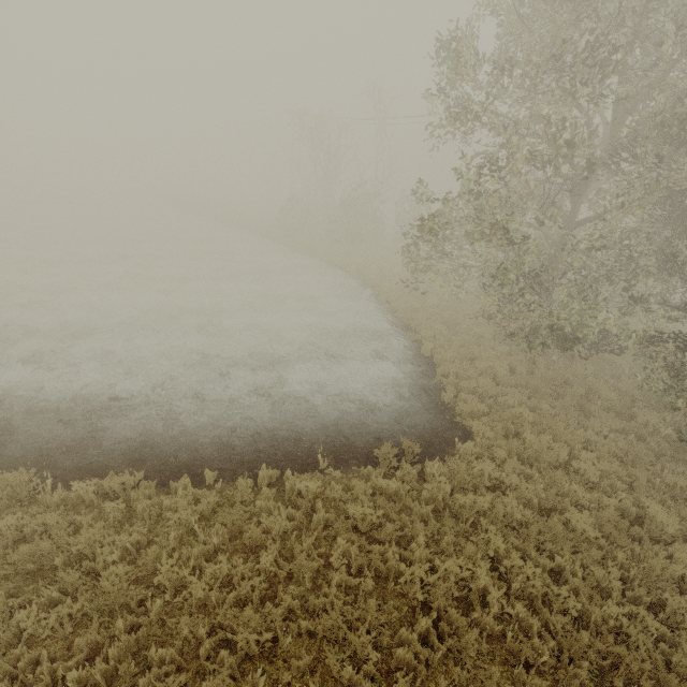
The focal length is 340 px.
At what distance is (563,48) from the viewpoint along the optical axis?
7461 millimetres

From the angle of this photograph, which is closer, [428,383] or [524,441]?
[524,441]

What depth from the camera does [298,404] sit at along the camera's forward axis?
1008 centimetres

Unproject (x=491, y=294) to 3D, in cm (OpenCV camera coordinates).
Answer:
(504, -167, 1172)

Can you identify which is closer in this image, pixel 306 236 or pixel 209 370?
pixel 209 370

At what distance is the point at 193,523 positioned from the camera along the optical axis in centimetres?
584

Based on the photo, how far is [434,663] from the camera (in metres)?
4.88

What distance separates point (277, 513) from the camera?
20.8 ft

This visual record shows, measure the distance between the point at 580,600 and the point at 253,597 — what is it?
5293 millimetres

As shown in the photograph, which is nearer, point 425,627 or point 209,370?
point 425,627

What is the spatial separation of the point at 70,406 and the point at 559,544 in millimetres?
11634

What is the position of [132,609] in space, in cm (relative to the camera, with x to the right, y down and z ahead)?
(-311, 392, 507)

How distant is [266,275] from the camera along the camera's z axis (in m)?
22.7

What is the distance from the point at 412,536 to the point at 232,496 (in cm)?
365

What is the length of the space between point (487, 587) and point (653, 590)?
9.98 feet

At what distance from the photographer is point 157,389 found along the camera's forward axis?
395 inches

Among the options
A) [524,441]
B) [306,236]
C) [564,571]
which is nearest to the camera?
[564,571]

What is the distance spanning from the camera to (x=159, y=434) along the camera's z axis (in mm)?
8336

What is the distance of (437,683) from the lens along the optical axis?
4703 mm

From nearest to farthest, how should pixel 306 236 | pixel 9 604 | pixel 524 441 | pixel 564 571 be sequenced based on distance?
pixel 9 604
pixel 564 571
pixel 524 441
pixel 306 236

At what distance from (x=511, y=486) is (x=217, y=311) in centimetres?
1372
